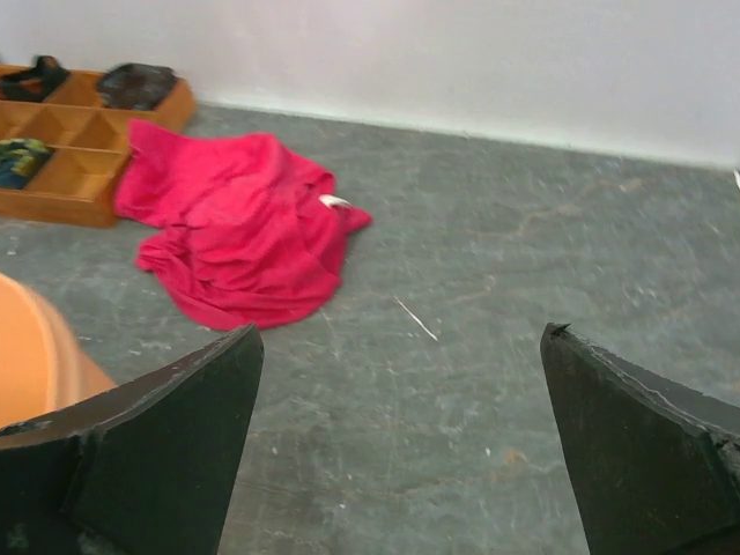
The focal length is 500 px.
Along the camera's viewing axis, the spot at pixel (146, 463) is 8.7 cm out.
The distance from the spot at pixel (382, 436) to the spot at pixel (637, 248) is 36.3 cm.
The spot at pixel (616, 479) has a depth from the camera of 9.4 cm.
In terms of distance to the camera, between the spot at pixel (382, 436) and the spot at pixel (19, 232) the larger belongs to the spot at pixel (19, 232).
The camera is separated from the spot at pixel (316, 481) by 43.3 cm.
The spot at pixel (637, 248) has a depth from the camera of 55.6 cm.
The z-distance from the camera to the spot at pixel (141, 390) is 9.6 cm.
